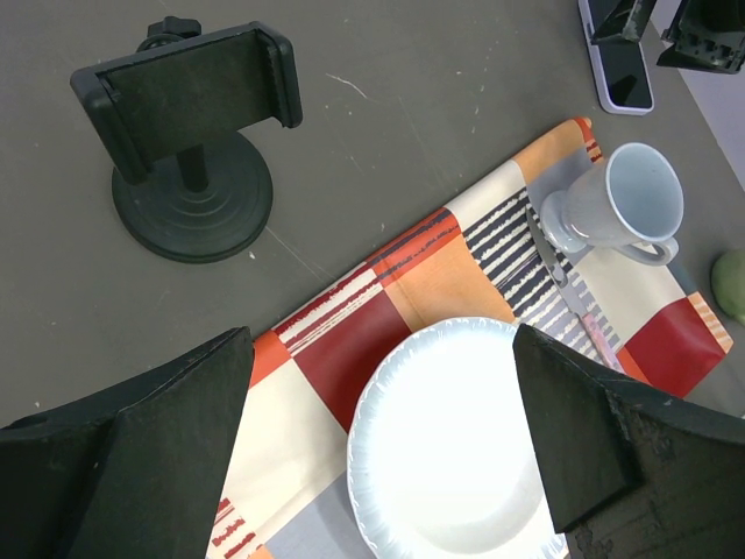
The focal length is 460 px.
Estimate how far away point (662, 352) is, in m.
0.469
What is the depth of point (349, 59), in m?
0.412
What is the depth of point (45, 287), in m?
0.301
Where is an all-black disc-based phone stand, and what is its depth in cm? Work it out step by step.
Position in the image: (169, 105)
Edge pixels: (116, 166), (300, 100)
Apparent span = sqrt((300 - 116)^2 + (166 - 100)^2) = 195 px
Real span: about 7.1 cm
Depth = focal length * real span / apparent span = 460 * 7.1 / 195 = 16.7 cm
